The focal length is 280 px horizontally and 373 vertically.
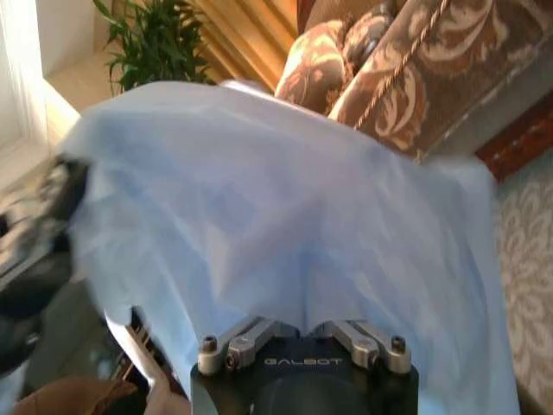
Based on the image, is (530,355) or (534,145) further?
(534,145)

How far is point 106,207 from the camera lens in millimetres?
197

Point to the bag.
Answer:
[285,217]

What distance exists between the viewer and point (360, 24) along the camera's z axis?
1230 millimetres

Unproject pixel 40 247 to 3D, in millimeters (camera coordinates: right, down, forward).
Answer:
(-159, 17, 186)

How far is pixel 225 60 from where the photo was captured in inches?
103.60

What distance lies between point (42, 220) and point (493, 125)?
2.737 feet

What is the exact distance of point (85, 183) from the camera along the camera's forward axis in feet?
0.618

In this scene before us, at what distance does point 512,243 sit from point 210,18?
2523 mm

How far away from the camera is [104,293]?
20.8 cm

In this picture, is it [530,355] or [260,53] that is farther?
[260,53]

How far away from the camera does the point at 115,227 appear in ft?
0.658

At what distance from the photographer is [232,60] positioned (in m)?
2.619

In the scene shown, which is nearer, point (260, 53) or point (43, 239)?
point (43, 239)

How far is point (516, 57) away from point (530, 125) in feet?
0.594

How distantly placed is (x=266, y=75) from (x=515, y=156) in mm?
2232

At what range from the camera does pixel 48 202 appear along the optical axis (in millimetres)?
181

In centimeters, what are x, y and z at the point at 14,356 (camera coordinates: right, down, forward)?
(-22.2, 9.0, 23.5)
